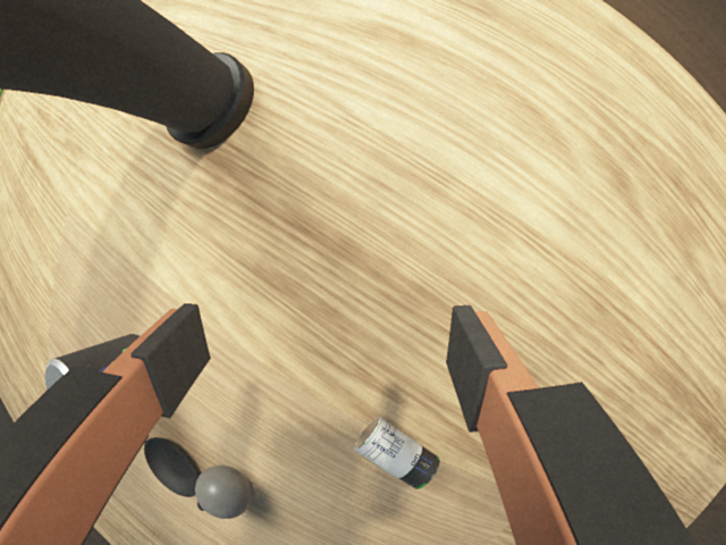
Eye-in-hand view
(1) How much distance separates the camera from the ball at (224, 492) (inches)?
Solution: 9.4 in
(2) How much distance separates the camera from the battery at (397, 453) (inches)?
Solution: 8.7 in
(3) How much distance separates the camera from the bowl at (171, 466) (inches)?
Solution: 11.8 in
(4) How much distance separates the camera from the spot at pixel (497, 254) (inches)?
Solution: 9.0 in
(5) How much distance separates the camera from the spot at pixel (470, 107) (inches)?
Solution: 8.7 in
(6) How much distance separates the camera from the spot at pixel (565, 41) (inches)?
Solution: 7.9 in
